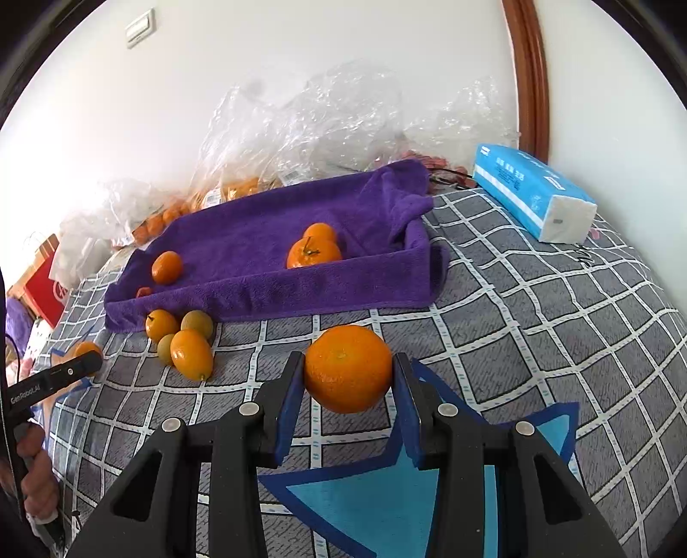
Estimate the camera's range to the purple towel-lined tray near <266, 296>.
approx. 186 millimetres
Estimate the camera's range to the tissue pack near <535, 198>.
approx. 197 millimetres
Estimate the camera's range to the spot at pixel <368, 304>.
approx. 184 millimetres
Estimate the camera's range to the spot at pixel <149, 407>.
approx. 140 millimetres
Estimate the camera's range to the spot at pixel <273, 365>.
approx. 163 millimetres
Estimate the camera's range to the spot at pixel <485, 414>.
approx. 114 millimetres
